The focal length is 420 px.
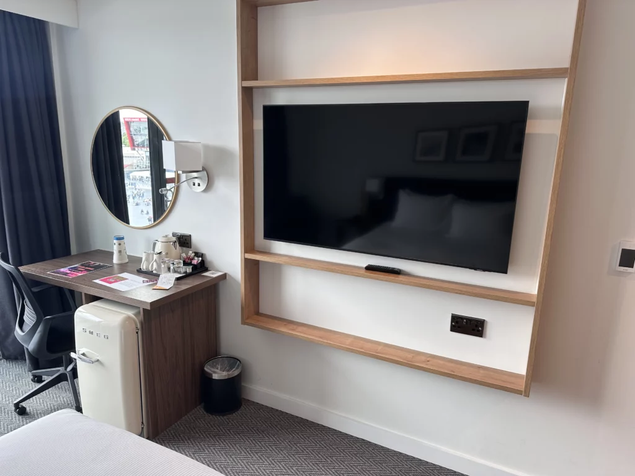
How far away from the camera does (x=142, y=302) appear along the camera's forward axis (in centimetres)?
207

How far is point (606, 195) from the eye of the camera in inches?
64.5

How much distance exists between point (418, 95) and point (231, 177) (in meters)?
1.11

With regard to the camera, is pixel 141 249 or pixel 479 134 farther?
pixel 141 249

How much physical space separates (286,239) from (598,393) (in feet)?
5.10

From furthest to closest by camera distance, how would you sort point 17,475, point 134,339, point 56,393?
point 56,393
point 134,339
point 17,475

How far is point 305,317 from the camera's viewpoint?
236cm

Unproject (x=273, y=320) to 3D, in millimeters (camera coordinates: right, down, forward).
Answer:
(-250, 467, 2395)

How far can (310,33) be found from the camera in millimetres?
2053

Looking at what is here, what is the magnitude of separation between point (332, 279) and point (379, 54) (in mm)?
1120

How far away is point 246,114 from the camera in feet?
7.20

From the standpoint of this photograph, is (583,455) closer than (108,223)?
Yes

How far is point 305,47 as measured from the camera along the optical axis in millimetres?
2074

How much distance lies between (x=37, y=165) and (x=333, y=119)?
2.16 metres

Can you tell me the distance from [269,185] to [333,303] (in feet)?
2.33

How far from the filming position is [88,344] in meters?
2.24

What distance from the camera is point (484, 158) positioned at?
1701 mm

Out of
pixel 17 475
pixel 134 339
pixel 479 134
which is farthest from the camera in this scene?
pixel 134 339

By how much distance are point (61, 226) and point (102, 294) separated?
3.89 feet

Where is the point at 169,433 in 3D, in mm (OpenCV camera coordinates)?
(-814, 1077, 2338)

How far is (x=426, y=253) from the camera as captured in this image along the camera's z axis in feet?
6.20

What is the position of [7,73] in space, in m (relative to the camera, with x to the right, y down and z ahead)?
(-1.94, -1.03, 2.65)

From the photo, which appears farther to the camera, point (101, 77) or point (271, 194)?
point (101, 77)
